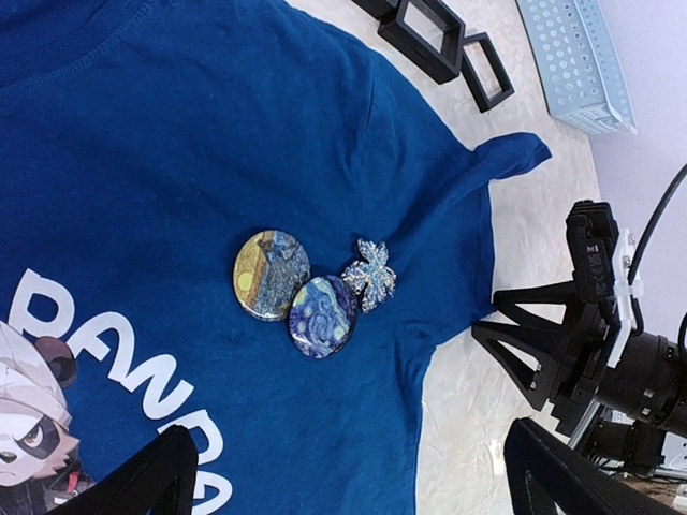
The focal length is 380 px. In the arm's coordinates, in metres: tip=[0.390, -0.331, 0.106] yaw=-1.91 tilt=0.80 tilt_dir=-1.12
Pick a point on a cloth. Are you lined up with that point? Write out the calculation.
Cloth: pixel (173, 129)
Where the gripper would land if it went straight down: (230, 382)
Offset right in the image ≈ -0.033 m
Offset up in the image ≈ 0.115 m
Image right, in the arm's axes = (cos(yaw), sin(yaw)) = (cos(-1.91), sin(-1.91)) = (-0.333, -0.943)
Image up, in the arm's axes = (-sin(yaw), cos(yaw)) = (0.943, -0.333)
Move = offset right · image right + offset up · image up = -0.033 · (-0.333, -0.943) + 0.115 · (0.943, -0.333) = (0.119, -0.007) m
Target = tip + move = (0.390, -0.331) + (0.119, -0.007) = (0.509, -0.338) m
Distance to move = √(0.119² + (-0.007)²) = 0.119 m
Lined up (within 0.02 m)? 0.119 ≥ 0.02, so no
